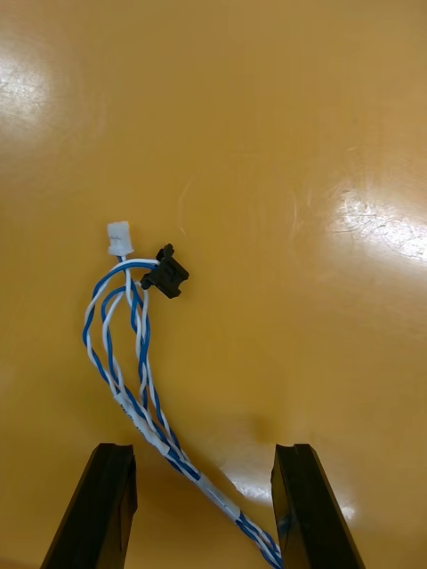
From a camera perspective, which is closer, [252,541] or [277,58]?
[277,58]

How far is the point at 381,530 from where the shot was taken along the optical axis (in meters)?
0.121

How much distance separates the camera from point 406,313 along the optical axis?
0.347 ft

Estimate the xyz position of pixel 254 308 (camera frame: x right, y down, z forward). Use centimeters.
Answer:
(1.4, 0.7, 10.3)

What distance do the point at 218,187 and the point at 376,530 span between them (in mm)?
128

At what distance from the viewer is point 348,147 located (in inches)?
3.79

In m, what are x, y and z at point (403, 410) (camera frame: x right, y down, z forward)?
(0.064, 0.041, 0.112)

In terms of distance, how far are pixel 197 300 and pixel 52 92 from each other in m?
0.067

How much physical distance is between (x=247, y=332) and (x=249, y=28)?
0.268 ft

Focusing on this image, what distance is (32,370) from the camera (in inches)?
4.09

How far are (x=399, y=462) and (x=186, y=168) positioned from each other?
117 mm

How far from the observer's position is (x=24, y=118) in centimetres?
9.1

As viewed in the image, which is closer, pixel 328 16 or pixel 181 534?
pixel 328 16

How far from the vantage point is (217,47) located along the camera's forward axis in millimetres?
90

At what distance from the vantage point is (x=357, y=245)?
0.101 metres

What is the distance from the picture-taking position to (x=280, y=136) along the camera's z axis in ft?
0.311

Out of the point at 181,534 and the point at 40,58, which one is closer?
the point at 40,58

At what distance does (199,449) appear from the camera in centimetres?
11.1

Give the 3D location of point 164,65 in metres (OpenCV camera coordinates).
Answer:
(-0.011, -0.057, 0.090)

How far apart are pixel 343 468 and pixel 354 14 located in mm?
134

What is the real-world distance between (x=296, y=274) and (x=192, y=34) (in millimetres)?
69
